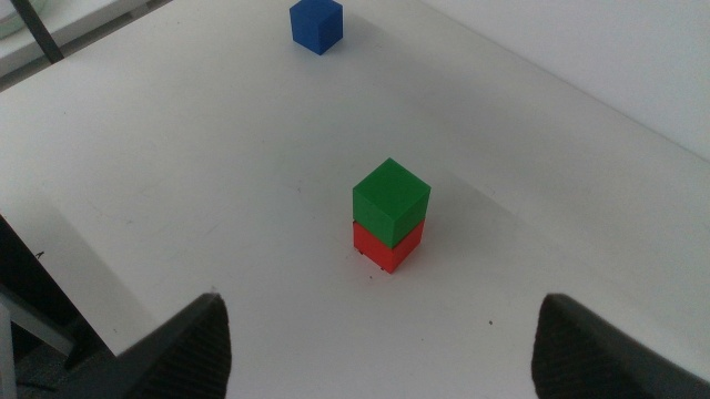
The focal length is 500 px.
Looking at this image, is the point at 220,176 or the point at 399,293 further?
the point at 220,176

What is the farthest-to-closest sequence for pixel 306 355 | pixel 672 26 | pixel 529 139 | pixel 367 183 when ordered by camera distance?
1. pixel 529 139
2. pixel 672 26
3. pixel 306 355
4. pixel 367 183

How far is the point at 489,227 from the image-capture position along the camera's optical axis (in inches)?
21.10

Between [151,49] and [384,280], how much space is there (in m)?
0.452

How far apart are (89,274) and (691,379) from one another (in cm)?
53.8

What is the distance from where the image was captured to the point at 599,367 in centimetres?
9.0

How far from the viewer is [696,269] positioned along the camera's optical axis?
511 millimetres

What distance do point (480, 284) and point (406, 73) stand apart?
0.298m

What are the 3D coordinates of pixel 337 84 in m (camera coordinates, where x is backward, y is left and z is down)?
(-0.644, 0.022, -0.146)

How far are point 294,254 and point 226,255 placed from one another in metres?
0.070

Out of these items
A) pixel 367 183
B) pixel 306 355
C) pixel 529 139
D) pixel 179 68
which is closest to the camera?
pixel 367 183

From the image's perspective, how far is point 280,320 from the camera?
482 mm

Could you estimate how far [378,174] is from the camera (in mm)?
435

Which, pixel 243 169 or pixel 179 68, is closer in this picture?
pixel 243 169

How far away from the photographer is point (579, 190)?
0.562m

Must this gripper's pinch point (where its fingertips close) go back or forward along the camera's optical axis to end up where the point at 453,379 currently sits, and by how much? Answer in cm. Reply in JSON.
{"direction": "forward", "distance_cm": 33.4}

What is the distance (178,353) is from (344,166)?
49.3 cm

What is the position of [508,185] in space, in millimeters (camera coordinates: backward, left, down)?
(-565, -172, -14)

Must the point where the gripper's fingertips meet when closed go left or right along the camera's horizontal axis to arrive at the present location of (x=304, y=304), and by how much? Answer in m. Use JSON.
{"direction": "left", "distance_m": 0.056}

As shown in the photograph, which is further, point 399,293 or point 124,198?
point 124,198

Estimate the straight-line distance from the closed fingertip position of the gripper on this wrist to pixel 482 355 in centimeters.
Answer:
38.0

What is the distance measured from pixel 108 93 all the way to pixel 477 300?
51.2 centimetres

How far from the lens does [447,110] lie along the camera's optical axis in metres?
0.622

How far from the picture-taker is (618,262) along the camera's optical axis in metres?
0.515

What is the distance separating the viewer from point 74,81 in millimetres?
650

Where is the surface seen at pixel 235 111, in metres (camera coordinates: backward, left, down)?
(-0.621, 0.148, -0.108)

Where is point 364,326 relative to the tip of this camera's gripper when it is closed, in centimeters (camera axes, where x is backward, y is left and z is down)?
(-36.0, -0.2, 9.0)
